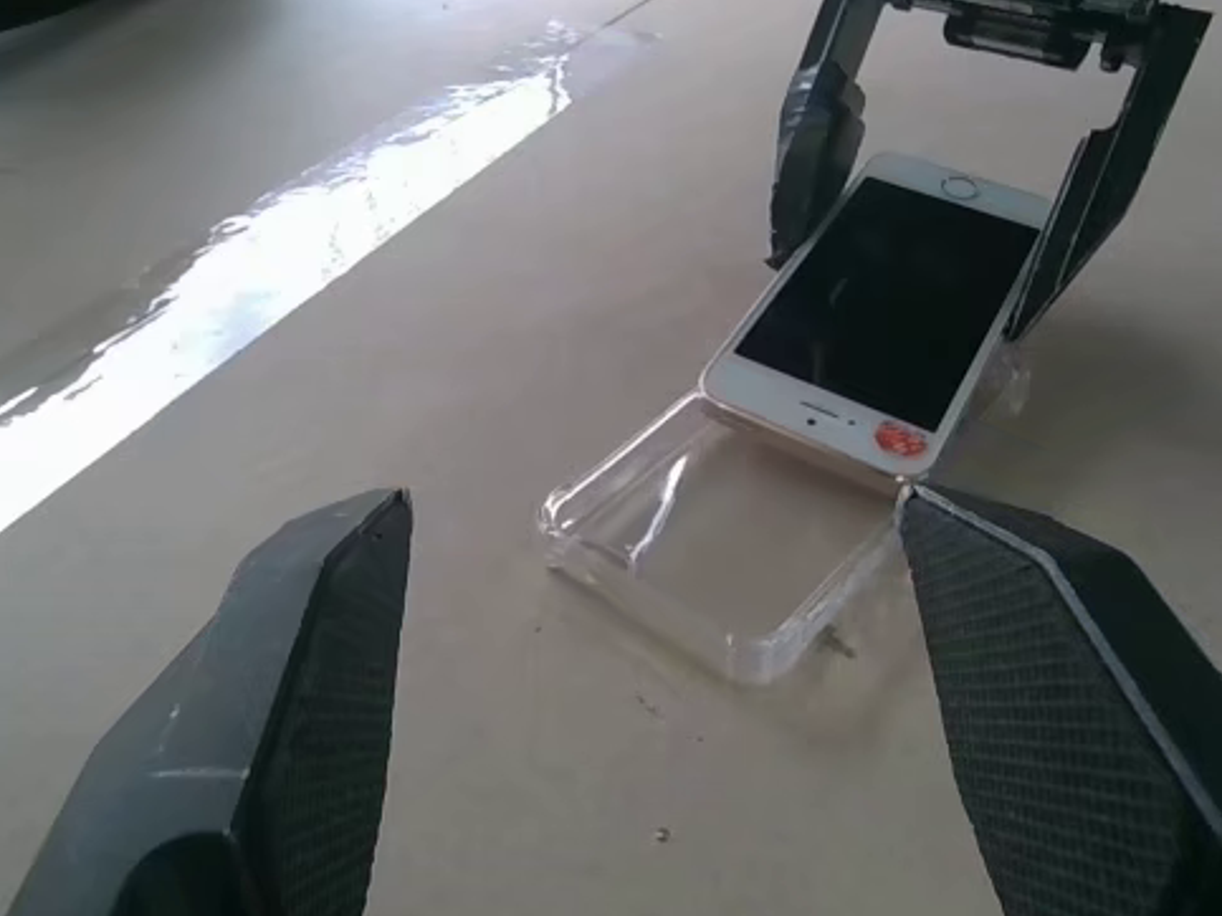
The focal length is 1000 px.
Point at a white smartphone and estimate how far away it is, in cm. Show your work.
Location: (858, 358)
Opposite edges: (793, 257), (990, 356)
Span in pixels = √((990 − 793)² + (356 − 257)²) = 220 px
Physical span ≈ 5.4 cm
Distance from the camera = focal length × physical span ÷ span in pixels = 1000 × 5.4 ÷ 220 = 24.5 cm
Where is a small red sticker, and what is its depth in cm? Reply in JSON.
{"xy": [894, 436], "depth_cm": 21.5}
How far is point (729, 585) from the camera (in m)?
0.200
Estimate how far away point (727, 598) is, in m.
0.197
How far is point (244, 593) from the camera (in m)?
0.076
